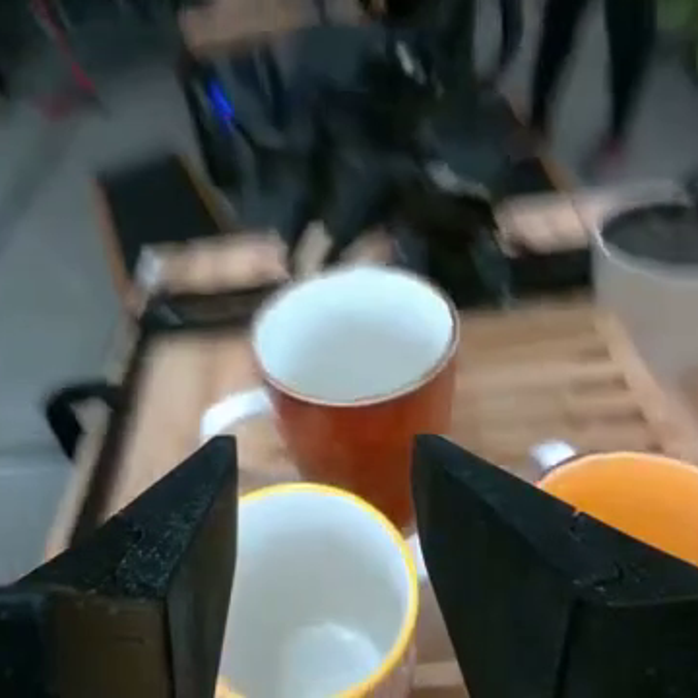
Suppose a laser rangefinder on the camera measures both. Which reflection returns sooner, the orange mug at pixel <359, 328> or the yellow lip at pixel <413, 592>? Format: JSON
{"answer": "the yellow lip"}
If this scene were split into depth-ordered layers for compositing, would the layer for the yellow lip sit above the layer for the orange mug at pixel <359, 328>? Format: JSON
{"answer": "yes"}
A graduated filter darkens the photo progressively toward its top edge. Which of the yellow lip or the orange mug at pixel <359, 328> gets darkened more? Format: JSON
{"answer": "the orange mug"}
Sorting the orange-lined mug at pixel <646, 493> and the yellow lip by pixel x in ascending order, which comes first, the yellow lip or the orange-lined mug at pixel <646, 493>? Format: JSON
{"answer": "the yellow lip"}
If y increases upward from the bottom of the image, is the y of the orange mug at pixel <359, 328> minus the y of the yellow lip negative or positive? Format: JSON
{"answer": "positive"}
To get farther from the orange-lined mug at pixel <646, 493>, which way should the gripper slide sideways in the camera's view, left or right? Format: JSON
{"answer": "left"}
